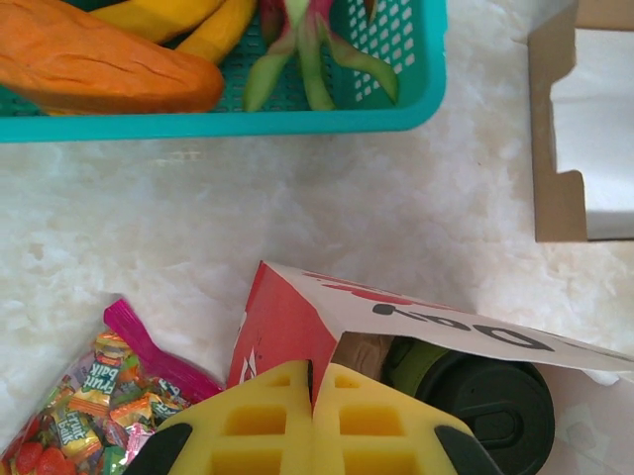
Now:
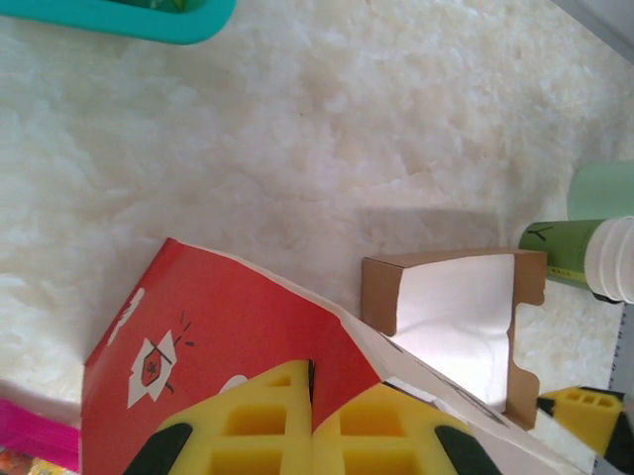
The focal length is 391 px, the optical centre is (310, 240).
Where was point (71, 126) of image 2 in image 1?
[300, 197]
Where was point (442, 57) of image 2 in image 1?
[620, 85]
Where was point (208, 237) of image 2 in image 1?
[405, 280]
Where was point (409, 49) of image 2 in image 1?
[581, 85]
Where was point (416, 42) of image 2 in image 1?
[588, 76]
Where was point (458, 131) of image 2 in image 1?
out of view
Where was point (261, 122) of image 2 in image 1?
[443, 175]
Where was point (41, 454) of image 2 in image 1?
hidden
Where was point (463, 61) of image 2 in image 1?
out of view
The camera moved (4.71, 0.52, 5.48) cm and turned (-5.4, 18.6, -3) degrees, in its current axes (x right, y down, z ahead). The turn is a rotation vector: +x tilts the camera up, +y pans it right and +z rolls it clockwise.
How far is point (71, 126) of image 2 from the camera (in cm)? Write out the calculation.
Same point in image 1: (300, 197)
Lens distortion: small
Without the rotation = (300, 197) rotated by (5.4, -18.6, 3) degrees = (169, 151)
Shift in x = 169 − 71 = 98 px
Pixels from centre = 169 − 310 = -141 px
Depth = (focal length × move right − pixels from centre × move ahead) ÷ shift = (391 × 4.71 − (-141) × 5.48) ÷ 98 = (1841.61 − (-772.68)) ÷ 98 = 2614.29 ÷ 98 = 26.7 cm
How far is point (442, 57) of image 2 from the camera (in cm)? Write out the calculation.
Same point in image 1: (620, 85)
Lens distortion: small
Without the rotation = (620, 85) rotated by (5.4, -18.6, 3) degrees = (465, 83)
Shift in y = 83 − 57 = 26 px
Pixels from centre = 83 − 240 = -157 px
Depth = (focal length × move down − pixels from centre × move ahead) ÷ shift = (391 × 0.52 − (-157) × 5.48) ÷ 26 = (203.32 − (-860.36)) ÷ 26 = 1063.68 ÷ 26 = 40.9 cm
